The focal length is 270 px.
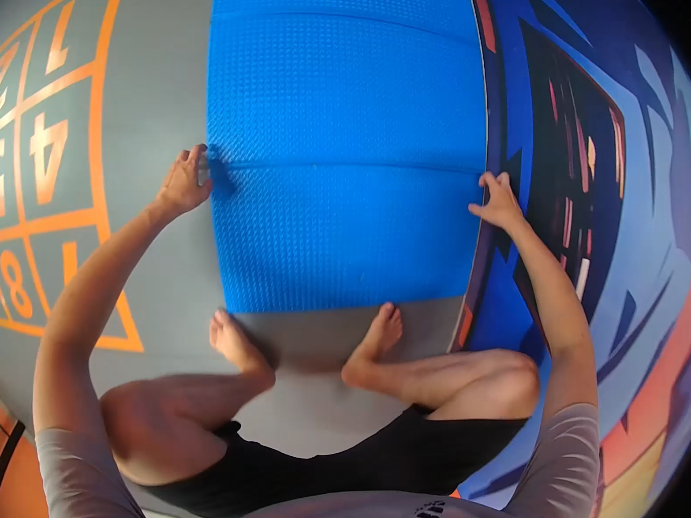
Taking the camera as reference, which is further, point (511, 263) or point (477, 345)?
point (477, 345)

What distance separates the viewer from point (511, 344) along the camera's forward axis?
19.63 inches

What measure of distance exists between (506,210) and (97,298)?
635 millimetres

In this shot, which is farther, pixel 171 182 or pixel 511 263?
pixel 511 263

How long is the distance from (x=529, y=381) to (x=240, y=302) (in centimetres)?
56.9

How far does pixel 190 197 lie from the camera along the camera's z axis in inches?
13.72

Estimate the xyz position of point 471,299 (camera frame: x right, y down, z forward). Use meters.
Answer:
(0.348, 0.109, 0.680)

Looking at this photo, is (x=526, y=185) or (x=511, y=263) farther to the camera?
(x=511, y=263)

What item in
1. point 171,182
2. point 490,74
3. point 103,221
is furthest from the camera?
point 490,74

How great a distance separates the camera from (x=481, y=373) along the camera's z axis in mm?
336

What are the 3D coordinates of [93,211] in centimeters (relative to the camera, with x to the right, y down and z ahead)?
(-55.9, -11.4, 40.4)

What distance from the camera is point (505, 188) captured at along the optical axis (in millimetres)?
459

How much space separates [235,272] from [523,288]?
0.612m

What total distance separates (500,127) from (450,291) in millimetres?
439

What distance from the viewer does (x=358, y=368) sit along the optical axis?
607mm

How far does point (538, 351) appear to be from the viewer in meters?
0.408

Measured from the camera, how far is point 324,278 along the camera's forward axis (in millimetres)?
588

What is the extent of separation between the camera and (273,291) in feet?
1.872

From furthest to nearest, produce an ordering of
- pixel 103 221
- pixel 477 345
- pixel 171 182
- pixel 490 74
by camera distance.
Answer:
pixel 477 345 > pixel 490 74 > pixel 103 221 > pixel 171 182

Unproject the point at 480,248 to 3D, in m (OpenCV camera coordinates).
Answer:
(0.349, -0.029, 0.638)

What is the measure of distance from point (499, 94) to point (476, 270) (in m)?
0.448

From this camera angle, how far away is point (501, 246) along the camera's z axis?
1.813 feet

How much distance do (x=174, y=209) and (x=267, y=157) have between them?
0.212 m
